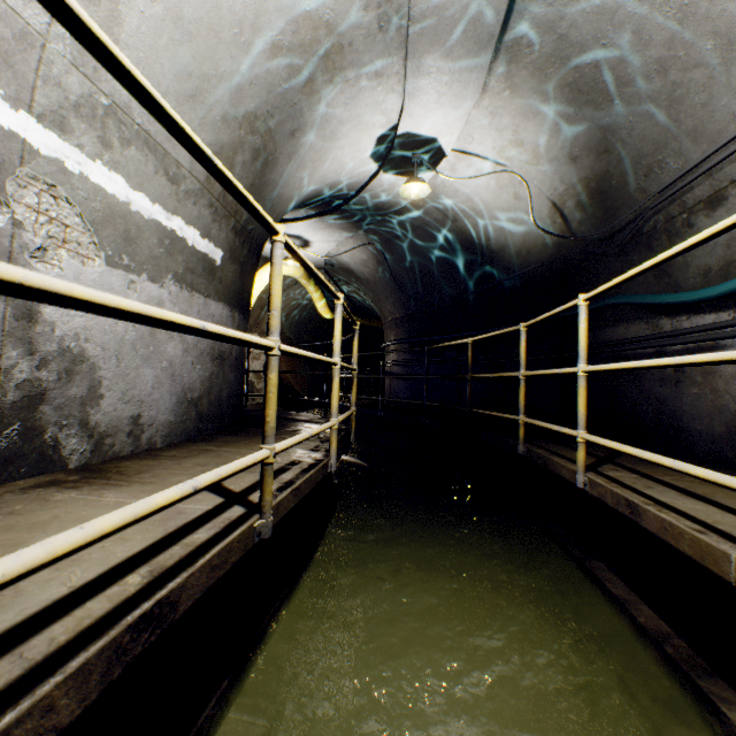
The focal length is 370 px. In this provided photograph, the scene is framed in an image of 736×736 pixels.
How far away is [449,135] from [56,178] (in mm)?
4266

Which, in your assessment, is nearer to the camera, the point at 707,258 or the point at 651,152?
the point at 707,258

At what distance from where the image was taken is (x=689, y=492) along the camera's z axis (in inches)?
84.4

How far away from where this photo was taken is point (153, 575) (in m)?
1.06

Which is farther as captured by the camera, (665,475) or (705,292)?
(705,292)

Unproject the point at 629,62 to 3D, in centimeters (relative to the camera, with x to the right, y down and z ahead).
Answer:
(222, -259, 312)

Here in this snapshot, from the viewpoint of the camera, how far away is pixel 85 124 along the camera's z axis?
2137 millimetres

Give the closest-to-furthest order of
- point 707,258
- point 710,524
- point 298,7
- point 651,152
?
point 710,524
point 298,7
point 707,258
point 651,152

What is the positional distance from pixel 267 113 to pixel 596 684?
490cm

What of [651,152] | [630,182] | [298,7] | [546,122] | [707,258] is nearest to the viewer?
[298,7]

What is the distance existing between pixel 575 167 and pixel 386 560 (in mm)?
4731

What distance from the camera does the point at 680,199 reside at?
133 inches

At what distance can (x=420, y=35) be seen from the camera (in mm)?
3350

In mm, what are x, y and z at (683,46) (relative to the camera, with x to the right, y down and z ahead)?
(2371, -2414, 2764)

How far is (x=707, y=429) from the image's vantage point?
126 inches

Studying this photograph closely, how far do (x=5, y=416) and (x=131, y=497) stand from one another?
803 mm

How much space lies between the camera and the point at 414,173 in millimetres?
5098

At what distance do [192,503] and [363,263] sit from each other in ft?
26.7

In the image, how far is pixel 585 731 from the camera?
169 centimetres

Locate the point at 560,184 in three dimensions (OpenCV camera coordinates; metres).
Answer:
(2.40, -2.29, 4.59)

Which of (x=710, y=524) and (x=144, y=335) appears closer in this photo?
(x=710, y=524)

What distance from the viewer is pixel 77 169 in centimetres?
213

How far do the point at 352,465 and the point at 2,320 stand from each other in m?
5.73
